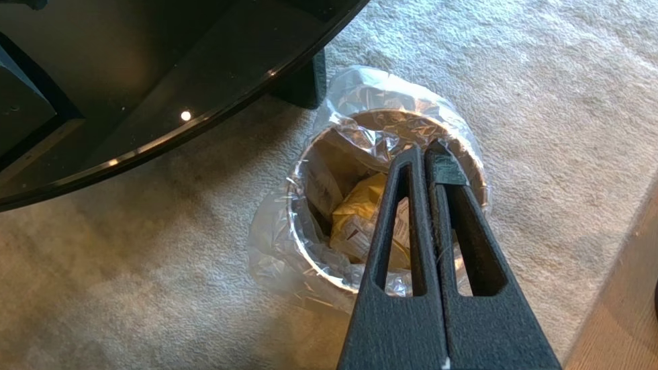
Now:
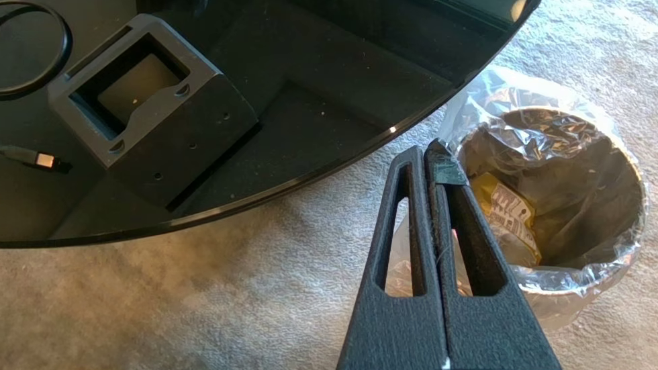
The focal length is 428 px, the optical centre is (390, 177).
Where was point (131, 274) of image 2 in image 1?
[40, 261]
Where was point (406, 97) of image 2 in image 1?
[207, 95]
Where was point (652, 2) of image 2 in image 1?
[582, 8]
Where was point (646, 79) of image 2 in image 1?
[568, 85]
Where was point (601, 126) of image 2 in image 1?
[447, 130]
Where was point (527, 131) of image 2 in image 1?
[380, 132]
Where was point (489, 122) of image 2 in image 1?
[339, 122]
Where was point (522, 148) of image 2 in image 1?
[373, 149]
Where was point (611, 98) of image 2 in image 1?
[531, 103]
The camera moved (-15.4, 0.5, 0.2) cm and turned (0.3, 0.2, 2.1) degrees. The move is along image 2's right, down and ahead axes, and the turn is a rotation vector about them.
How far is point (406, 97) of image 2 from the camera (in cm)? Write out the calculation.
Same point in image 1: (207, 95)
Lens distortion: small
Corrected for the turn = (207, 95) rotated by (-0.3, -0.2, -2.1) degrees = (203, 104)
Disparity in x = 203 - 406 = -203 px
Pixels from centre = 203 - 390 = -187 px
Depth = (focal length × move right - pixels from centre × move ahead) / disparity = (428 × (-15.4) - (-187) × 0.2) / (-203) = (-6591.2 - (-37.4)) / (-203) = -6553.8 / (-203) = 32.3 cm
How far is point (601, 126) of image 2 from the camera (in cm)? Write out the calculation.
Same point in image 1: (447, 130)
Lens distortion: small
Corrected for the turn = (447, 130) rotated by (-0.3, -0.2, -2.1) degrees = (444, 130)
Disparity in x = 444 - 601 = -157 px
Pixels from centre = 444 - 390 = 54 px
Depth = (focal length × move right - pixels from centre × move ahead) / disparity = (428 × (-15.4) - 54 × 0.2) / (-157) = (-6591.2 - 10.8) / (-157) = -6602 / (-157) = 42.1 cm
